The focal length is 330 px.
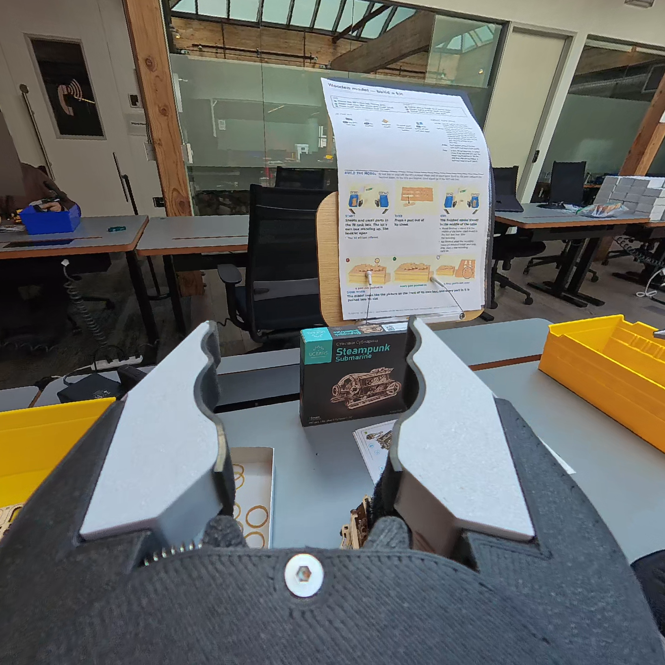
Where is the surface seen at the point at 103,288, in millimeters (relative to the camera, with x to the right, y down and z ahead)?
(-2063, -388, 2835)

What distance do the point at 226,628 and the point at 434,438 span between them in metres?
0.054

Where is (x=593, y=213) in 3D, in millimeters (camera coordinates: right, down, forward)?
(1919, -868, 2591)

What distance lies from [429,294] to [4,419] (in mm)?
667

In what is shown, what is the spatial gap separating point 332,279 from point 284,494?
0.344 meters

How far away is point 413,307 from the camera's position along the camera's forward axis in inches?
24.09

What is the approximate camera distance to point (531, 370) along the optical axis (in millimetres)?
737

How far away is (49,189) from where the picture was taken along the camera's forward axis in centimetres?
183.8

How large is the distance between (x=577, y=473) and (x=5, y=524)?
77.5cm

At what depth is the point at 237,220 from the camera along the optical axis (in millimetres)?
2137

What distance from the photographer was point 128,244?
1490 mm

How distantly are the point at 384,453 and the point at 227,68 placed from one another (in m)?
4.238

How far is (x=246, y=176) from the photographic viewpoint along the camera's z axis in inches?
153.79

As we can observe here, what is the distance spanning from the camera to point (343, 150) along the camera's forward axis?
21.27 inches

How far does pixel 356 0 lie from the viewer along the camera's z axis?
3421 millimetres

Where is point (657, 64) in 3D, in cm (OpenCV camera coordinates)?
(444.4, -366.9, 497.9)

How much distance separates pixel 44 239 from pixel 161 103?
1255 mm

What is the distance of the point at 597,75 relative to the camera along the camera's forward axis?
4741 millimetres
